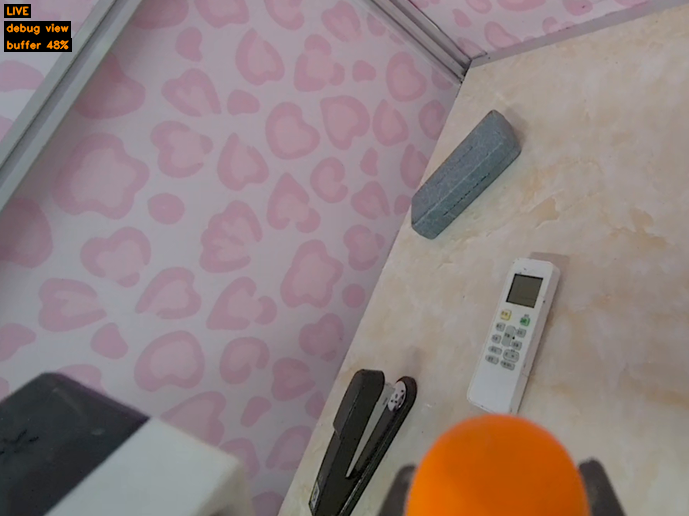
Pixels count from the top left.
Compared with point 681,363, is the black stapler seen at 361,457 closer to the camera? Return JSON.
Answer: {"result": false}
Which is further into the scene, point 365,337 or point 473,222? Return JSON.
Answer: {"result": "point 365,337"}
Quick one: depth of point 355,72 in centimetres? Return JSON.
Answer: {"result_cm": 76}
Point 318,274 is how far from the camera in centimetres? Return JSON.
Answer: {"result_cm": 77}
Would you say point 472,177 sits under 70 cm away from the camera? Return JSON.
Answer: {"result": true}
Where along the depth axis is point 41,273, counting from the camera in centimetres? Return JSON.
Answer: {"result_cm": 66}
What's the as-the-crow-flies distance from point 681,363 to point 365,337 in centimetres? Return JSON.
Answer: {"result_cm": 42}
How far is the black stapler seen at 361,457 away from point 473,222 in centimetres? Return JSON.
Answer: {"result_cm": 26}
